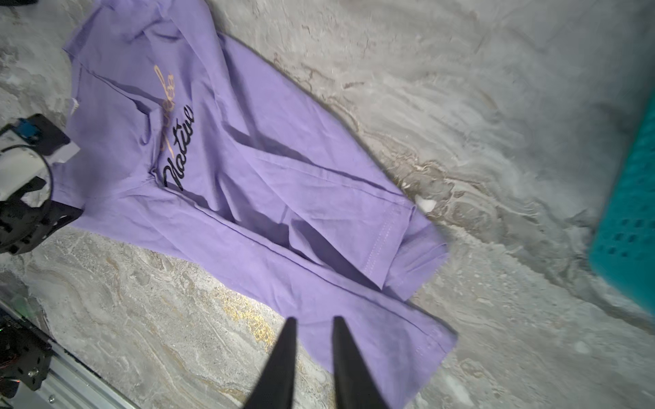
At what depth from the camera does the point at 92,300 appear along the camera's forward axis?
354 millimetres

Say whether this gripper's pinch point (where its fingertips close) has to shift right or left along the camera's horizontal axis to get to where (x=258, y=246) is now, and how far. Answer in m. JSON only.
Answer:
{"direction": "left", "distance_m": 0.072}

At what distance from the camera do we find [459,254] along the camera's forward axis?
232 mm

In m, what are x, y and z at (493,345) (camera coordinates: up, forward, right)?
(-0.133, 0.224, 0.173)

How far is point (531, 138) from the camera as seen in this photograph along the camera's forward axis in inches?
8.50

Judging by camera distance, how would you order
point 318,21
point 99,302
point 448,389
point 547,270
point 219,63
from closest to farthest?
point 547,270 < point 448,389 < point 318,21 < point 219,63 < point 99,302

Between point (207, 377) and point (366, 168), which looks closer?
point (366, 168)

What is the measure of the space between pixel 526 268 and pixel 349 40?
0.927 feet

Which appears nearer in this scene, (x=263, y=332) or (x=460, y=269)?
(x=460, y=269)

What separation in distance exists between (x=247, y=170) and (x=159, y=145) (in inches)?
5.56

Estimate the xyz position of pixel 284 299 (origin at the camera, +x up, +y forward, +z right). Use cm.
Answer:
(-11.1, 27.5, -4.0)

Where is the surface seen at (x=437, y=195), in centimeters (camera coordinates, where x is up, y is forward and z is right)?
(0.5, 23.7, 12.4)

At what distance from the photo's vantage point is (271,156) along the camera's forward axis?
27.2 cm

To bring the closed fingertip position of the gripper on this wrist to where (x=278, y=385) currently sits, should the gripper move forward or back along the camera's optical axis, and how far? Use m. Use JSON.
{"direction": "back", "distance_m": 0.034}

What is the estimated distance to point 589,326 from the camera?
20.6 cm

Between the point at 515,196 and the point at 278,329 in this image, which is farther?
the point at 278,329

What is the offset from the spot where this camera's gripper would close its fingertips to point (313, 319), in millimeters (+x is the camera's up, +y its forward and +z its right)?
(-79, 171, -6)

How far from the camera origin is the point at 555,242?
212 millimetres

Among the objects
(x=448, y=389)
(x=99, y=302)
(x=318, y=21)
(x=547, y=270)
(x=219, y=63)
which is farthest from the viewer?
(x=99, y=302)

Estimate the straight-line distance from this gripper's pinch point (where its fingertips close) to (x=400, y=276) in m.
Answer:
0.176

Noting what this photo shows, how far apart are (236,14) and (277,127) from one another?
0.489 feet

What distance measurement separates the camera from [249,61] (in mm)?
286

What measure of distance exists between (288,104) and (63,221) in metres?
0.354

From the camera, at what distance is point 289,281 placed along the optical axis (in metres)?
0.272

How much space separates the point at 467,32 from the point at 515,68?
0.184 ft

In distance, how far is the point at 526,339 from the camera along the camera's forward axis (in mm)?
218

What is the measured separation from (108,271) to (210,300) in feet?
0.595
